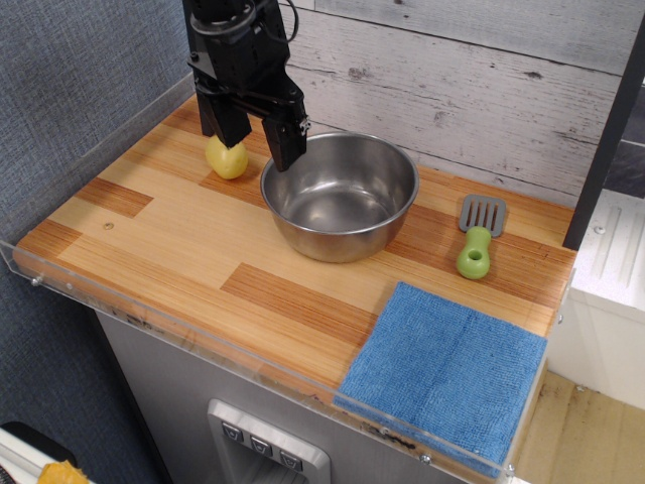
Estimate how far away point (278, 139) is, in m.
0.400
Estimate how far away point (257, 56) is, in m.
0.390
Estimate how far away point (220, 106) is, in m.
0.438
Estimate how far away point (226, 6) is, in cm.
35.7
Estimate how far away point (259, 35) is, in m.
0.384
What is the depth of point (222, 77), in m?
0.400
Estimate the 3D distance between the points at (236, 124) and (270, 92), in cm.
7.9
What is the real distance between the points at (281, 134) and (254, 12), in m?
0.076
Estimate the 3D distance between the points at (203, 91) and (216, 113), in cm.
1.9
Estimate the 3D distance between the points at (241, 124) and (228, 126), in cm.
1.3
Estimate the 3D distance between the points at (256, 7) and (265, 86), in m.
0.047
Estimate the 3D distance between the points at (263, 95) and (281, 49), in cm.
3.9
